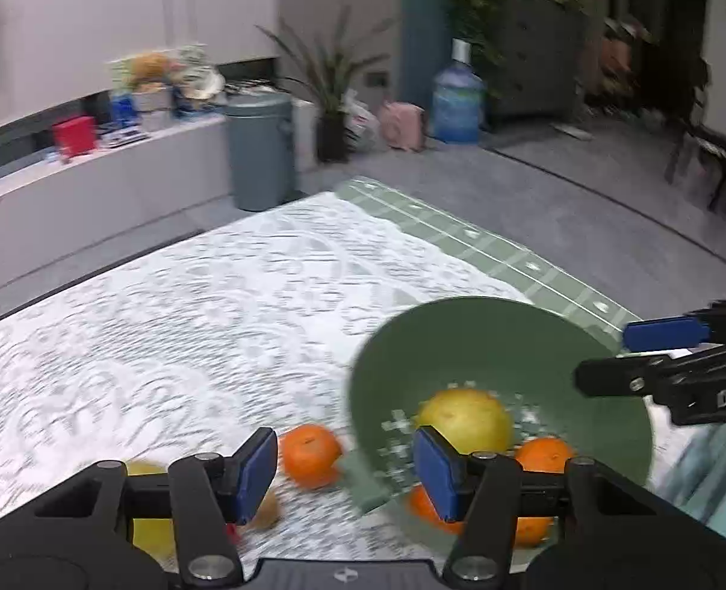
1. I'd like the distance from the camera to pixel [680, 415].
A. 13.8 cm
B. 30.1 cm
A
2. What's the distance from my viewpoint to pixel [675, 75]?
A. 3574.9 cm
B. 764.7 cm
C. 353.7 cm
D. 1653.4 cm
C
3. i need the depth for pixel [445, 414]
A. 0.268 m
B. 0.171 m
A
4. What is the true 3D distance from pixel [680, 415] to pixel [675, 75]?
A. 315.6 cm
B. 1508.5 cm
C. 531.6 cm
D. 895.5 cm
C
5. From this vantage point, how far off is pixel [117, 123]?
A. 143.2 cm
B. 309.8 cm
A
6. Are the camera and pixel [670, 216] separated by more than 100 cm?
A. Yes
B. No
A
